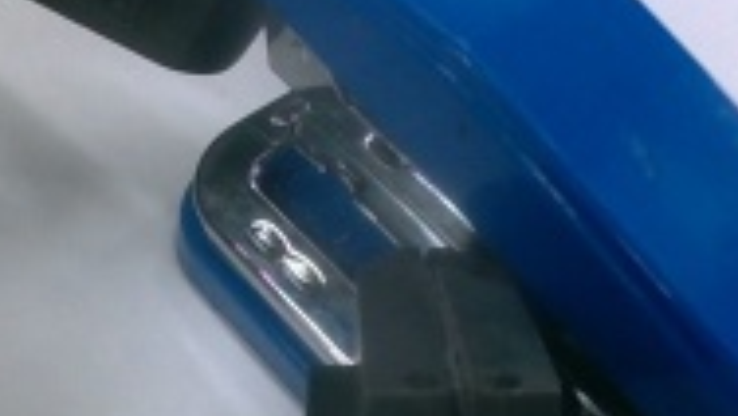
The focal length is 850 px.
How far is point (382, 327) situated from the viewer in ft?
0.265

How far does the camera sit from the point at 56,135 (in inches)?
6.09

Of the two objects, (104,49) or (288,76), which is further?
(104,49)

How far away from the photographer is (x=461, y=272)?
8.9cm

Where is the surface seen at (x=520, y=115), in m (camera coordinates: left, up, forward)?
(-0.014, 0.009, 0.083)

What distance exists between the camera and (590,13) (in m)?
0.090

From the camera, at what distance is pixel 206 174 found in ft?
0.417

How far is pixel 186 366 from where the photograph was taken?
0.407 feet

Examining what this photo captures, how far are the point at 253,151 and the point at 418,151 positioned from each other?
40mm

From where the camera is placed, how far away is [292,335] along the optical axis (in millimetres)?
115

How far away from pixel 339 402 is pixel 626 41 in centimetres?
4.6

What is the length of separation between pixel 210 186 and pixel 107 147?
0.036 metres

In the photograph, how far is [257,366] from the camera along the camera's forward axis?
0.408ft

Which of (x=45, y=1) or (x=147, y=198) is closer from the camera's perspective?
(x=45, y=1)

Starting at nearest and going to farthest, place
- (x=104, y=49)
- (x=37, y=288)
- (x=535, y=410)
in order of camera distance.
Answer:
(x=535, y=410) < (x=37, y=288) < (x=104, y=49)

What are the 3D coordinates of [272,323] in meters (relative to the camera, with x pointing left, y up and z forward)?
(0.014, -0.016, 0.119)

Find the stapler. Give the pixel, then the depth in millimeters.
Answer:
[618, 174], 82 millimeters
